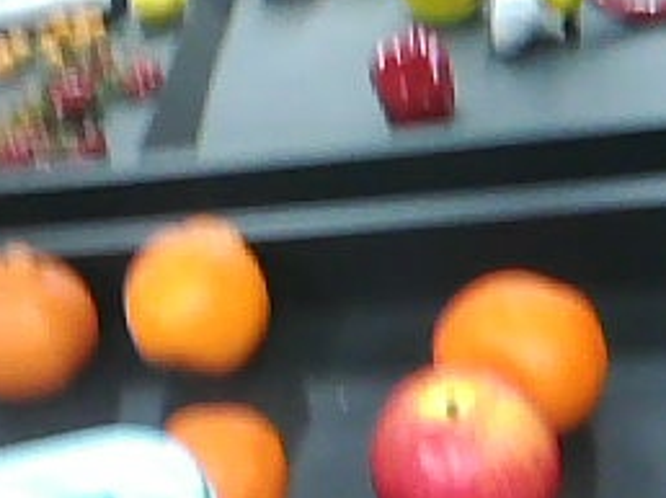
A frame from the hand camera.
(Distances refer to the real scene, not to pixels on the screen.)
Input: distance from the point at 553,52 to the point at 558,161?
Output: 30.9 centimetres
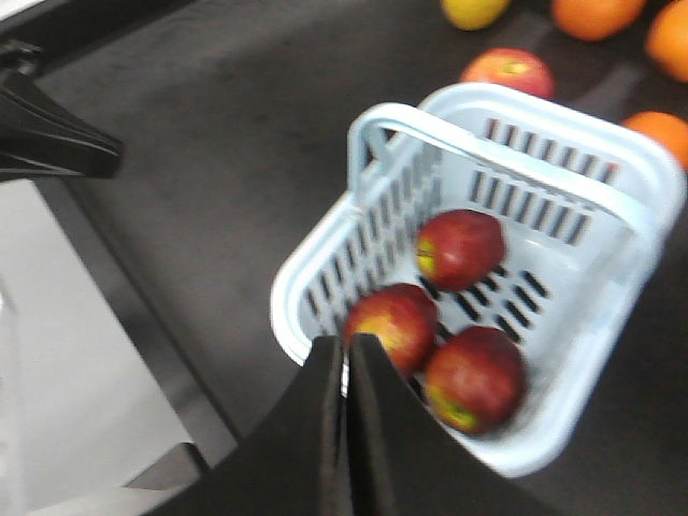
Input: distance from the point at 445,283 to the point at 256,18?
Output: 52.2 centimetres
